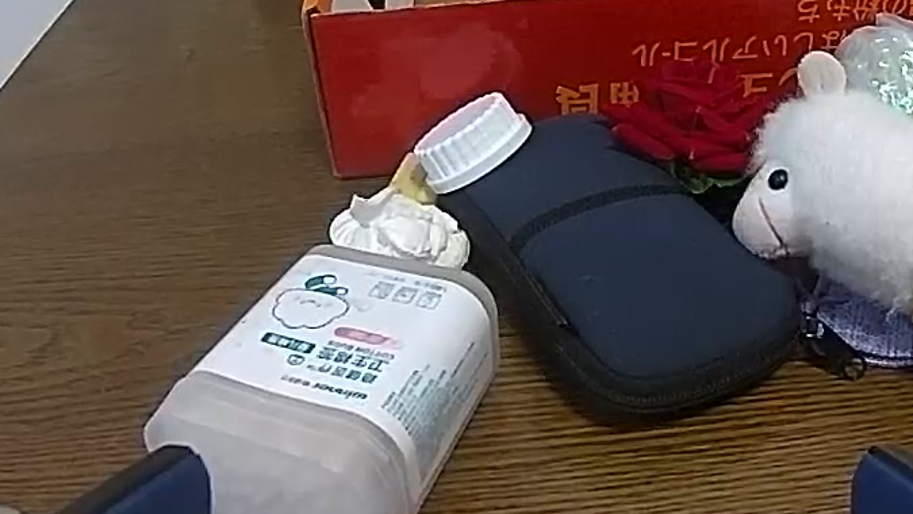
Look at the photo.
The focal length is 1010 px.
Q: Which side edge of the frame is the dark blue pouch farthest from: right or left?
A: left
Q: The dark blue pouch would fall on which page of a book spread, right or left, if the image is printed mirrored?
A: left
